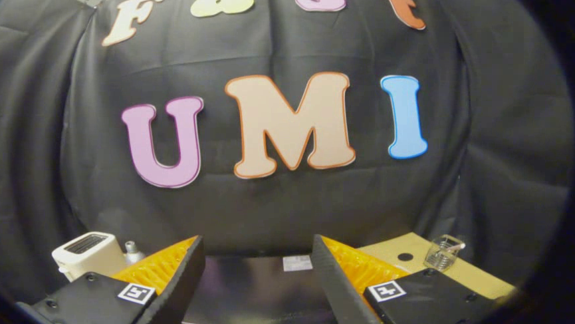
The point at 273,98 vs the point at 375,211: is the first one nearer the camera?
=> Yes
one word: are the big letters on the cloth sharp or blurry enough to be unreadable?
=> sharp
What's the depth of the point at 353,159 in this frame? Use cm.
=> 65.5 cm
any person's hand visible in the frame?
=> no
Is the point at 406,42 at a shallower depth than the point at 102,147?
=> No
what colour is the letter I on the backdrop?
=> blue
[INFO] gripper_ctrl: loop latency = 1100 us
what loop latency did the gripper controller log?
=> 1100 us
Which is closest to the camera between the spot at 258,300 and the point at 285,169?
=> The spot at 258,300
